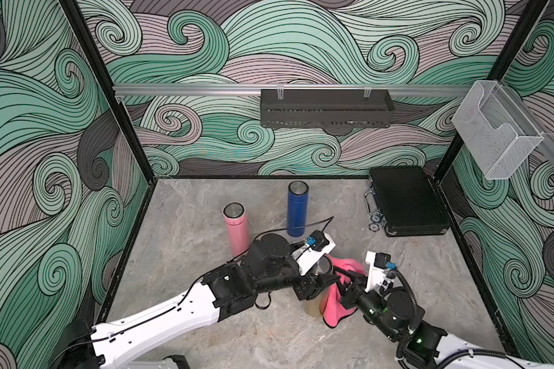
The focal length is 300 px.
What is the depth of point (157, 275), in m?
0.96
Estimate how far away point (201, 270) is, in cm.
97.6
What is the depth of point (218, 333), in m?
0.84
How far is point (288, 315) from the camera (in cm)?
87.6
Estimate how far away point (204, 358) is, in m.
0.81
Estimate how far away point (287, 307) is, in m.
0.90
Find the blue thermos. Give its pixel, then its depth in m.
(297, 190), 0.901 m
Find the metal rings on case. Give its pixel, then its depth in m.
(372, 204), 1.146 m
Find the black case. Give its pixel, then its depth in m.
(396, 189), 1.153 m
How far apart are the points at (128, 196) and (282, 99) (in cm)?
66.5
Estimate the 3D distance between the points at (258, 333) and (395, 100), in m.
0.86
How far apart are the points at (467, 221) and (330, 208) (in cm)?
49.4
